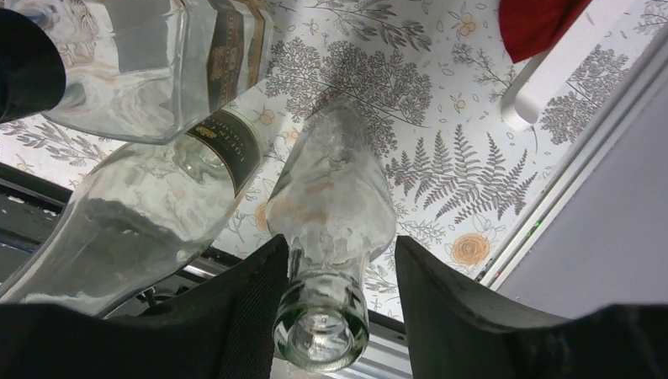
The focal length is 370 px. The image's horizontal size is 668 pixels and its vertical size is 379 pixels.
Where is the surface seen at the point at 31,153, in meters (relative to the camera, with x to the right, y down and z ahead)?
(-0.302, -0.036, 0.369)

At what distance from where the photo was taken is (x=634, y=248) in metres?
0.326

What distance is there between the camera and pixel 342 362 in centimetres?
11.9

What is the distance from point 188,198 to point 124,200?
0.107 feet

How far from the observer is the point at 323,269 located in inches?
5.02

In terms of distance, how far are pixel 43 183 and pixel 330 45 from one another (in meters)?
0.329

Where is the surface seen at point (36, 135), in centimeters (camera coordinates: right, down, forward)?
(-29.0, -5.3, 36.0)

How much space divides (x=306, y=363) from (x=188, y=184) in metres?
0.131

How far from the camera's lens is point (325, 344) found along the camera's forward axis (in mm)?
116

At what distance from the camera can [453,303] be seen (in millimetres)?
76

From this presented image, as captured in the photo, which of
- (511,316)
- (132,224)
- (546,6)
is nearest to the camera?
(511,316)

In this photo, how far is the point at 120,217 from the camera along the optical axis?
6.99 inches

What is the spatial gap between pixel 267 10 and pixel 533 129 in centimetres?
26.6

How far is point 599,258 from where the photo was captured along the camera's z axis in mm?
356

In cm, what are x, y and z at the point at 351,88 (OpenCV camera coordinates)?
(1.6, -9.3, 33.4)

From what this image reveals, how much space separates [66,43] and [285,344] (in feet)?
0.372

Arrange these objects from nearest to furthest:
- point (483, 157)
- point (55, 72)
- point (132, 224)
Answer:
1. point (55, 72)
2. point (132, 224)
3. point (483, 157)

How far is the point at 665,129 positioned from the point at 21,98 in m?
0.476

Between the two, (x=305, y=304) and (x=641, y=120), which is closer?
(x=305, y=304)

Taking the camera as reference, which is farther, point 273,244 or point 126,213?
point 126,213

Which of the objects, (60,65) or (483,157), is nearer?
(60,65)

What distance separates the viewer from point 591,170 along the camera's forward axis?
37.2 centimetres

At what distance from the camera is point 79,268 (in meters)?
0.155
